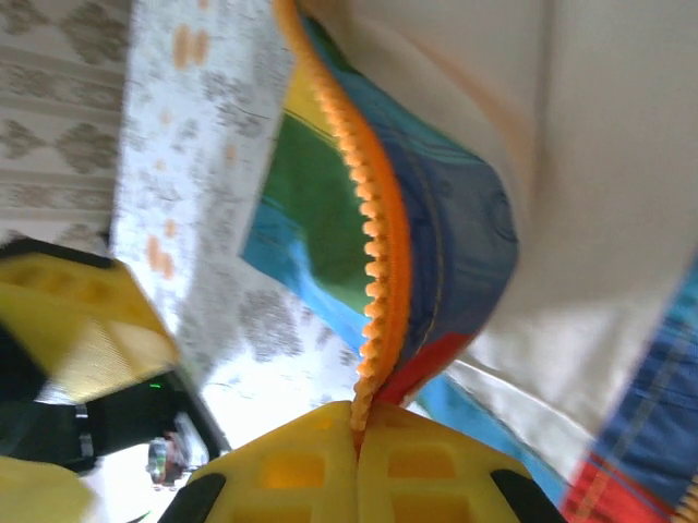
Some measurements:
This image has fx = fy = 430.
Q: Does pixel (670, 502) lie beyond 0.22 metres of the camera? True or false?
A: False.
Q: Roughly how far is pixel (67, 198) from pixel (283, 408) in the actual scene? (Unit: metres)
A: Roughly 0.483 metres in a straight line.
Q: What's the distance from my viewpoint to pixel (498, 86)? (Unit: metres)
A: Close to 0.161 metres.
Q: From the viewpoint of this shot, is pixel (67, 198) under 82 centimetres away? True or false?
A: True.
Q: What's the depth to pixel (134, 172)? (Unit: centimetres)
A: Depth: 47.9 centimetres.
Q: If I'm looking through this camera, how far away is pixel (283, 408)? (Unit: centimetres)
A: About 28.1 centimetres from the camera.
